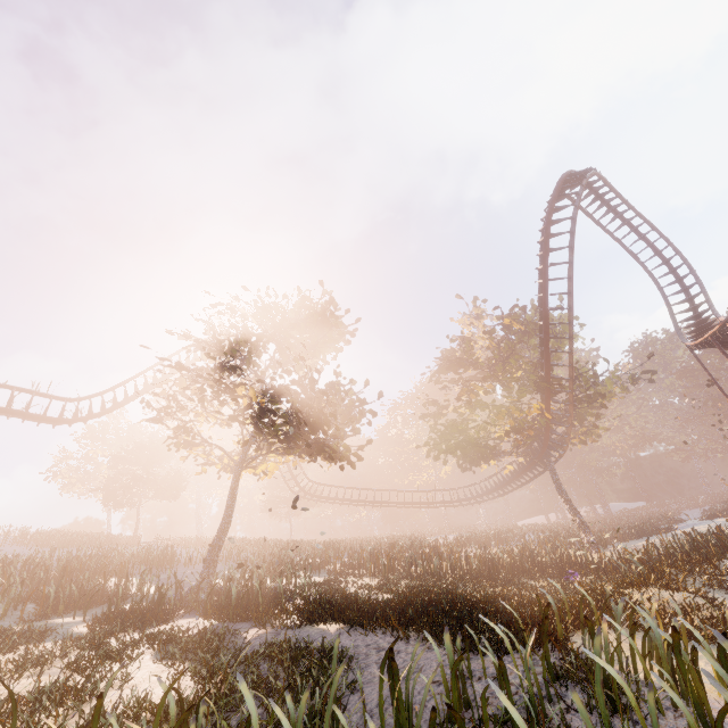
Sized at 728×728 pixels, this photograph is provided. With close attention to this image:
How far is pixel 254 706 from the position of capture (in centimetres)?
335

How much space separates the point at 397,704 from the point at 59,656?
31.4ft

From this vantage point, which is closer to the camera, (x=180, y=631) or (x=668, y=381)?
(x=180, y=631)

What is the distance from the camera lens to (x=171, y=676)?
279 inches

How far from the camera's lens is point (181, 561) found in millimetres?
24641

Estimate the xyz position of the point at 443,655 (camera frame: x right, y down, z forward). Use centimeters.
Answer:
(152, 562, 702)

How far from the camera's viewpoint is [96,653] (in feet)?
26.2

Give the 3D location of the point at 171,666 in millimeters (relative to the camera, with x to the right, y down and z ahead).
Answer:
(-3822, 5986, 7215)

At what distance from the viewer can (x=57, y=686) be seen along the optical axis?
657 centimetres

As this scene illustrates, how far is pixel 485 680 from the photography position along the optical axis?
5.65 m

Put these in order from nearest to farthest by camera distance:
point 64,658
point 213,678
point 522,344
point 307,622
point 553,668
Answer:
1. point 553,668
2. point 213,678
3. point 64,658
4. point 307,622
5. point 522,344

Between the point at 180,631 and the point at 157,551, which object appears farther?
the point at 157,551

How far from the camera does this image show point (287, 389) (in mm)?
15055

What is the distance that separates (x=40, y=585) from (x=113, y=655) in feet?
36.5

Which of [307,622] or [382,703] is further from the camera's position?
[307,622]

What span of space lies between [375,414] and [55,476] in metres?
52.7

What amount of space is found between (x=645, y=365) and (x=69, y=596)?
321ft

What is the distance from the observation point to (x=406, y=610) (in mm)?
10078

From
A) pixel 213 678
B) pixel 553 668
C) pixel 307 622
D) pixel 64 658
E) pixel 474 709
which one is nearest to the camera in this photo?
pixel 474 709

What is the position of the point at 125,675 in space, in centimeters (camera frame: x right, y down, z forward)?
(-480, 627, 734)

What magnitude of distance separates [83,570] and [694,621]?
24.3m

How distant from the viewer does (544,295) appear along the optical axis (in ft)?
73.4

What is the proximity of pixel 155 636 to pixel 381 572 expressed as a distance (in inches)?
546
